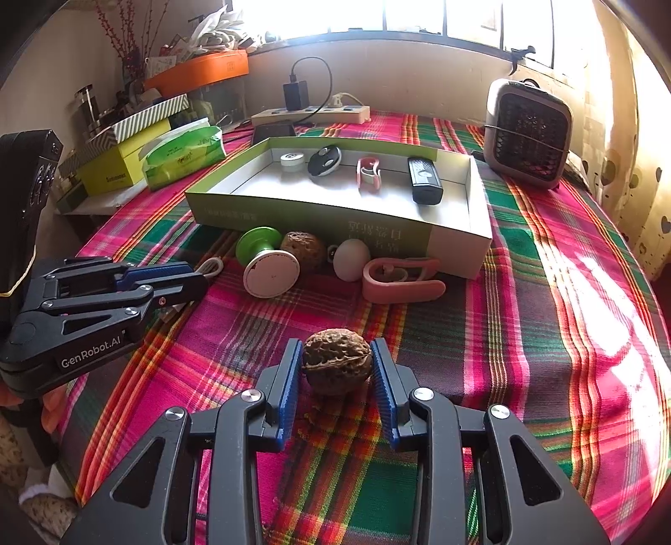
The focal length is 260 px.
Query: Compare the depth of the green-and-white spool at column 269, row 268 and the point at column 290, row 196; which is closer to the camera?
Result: green-and-white spool at column 269, row 268
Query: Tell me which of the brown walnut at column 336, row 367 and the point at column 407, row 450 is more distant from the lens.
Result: brown walnut at column 336, row 367
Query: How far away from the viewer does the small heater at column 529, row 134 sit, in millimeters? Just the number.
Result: 206
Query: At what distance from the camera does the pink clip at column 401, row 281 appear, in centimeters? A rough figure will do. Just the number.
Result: 14
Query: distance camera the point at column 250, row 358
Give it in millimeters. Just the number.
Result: 130
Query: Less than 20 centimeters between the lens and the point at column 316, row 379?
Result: Yes.
